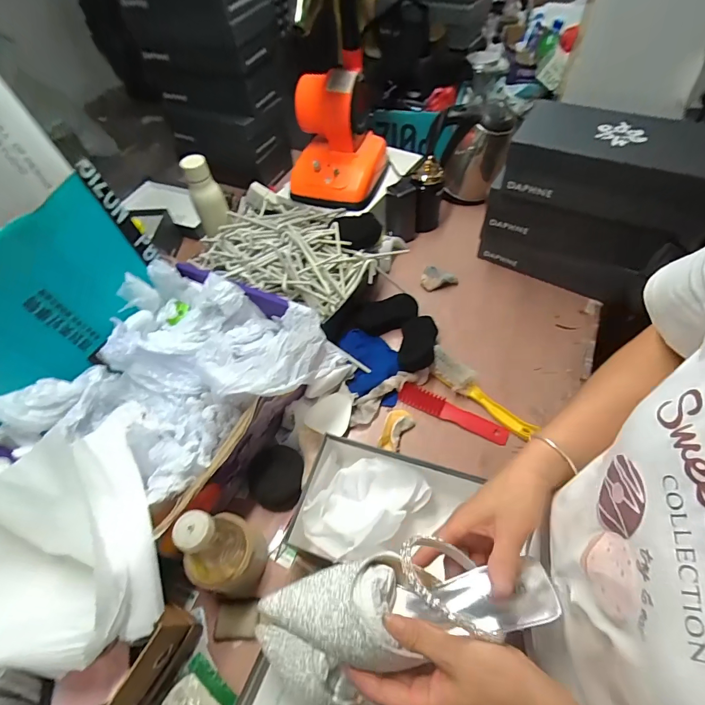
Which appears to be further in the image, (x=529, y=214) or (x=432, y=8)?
(x=432, y=8)

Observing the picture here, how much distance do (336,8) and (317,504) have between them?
77.5 centimetres

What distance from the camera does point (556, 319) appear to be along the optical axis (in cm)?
76.1

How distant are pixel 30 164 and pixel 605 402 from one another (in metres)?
0.681

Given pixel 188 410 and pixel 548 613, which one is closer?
pixel 548 613

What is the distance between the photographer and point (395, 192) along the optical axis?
2.730 feet

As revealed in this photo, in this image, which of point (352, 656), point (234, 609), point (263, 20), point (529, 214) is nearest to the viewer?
point (352, 656)

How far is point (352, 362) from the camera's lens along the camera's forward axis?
2.312ft

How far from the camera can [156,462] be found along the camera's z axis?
0.475 meters

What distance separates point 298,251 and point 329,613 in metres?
0.583

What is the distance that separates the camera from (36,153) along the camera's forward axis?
466mm

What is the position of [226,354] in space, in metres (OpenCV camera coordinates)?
(-0.181, 0.003, 0.558)

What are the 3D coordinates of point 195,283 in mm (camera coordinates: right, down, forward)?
(-276, -122, 682)

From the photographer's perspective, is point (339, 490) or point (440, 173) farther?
point (440, 173)

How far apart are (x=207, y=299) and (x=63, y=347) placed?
21.2 cm

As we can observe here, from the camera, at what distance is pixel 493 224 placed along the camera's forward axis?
2.519ft

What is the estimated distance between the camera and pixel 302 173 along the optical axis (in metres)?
0.796

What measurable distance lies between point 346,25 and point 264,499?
817 mm

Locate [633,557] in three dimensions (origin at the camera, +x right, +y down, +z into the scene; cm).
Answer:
(17.9, 13.1, 24.8)

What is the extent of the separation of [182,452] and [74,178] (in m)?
0.387

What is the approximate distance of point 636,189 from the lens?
600mm

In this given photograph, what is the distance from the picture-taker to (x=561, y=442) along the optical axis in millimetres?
371

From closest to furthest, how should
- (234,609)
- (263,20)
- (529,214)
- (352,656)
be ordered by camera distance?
(352,656) < (234,609) < (529,214) < (263,20)
